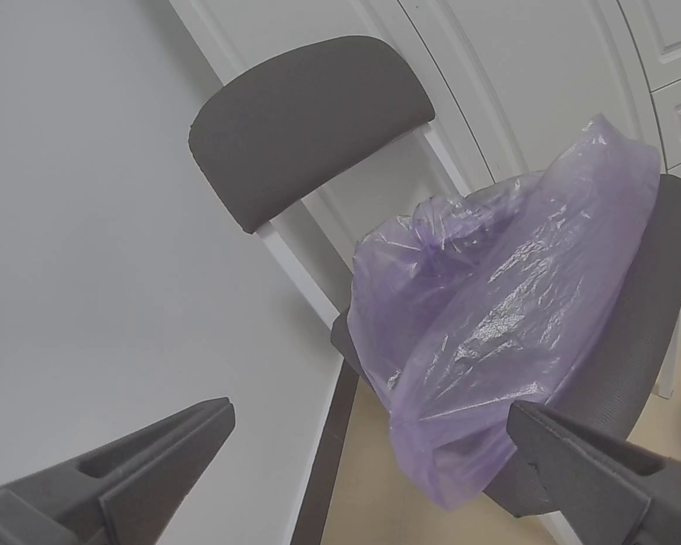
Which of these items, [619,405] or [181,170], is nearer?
[619,405]

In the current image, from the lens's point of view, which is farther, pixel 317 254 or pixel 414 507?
pixel 317 254

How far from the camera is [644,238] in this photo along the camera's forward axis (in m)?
0.187

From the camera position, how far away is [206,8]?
492mm

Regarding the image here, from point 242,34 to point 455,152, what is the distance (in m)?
0.509

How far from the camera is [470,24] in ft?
1.355

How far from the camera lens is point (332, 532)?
57.2 centimetres

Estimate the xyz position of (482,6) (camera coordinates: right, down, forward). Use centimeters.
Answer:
(24.4, -47.5, 38.8)

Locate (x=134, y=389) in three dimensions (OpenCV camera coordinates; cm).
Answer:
(-34.3, 19.5, 43.8)

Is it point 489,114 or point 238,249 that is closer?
point 489,114

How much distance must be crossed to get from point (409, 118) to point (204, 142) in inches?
12.60

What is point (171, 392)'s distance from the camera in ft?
1.620

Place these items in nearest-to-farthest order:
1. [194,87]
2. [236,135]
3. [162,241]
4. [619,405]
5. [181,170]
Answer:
[619,405] < [236,135] < [162,241] < [181,170] < [194,87]

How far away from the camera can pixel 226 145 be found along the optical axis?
373 mm

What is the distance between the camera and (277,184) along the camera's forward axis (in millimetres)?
396

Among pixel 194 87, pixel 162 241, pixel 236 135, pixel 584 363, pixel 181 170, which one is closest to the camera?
pixel 584 363

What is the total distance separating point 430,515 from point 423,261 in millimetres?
530

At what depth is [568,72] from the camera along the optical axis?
404 mm

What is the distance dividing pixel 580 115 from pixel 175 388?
92.8 centimetres

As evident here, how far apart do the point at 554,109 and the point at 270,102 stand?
521 millimetres

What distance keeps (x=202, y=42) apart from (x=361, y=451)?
1051mm

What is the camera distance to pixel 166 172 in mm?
660

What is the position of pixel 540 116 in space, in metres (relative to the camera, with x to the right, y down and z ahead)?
(0.383, -0.299, 0.466)
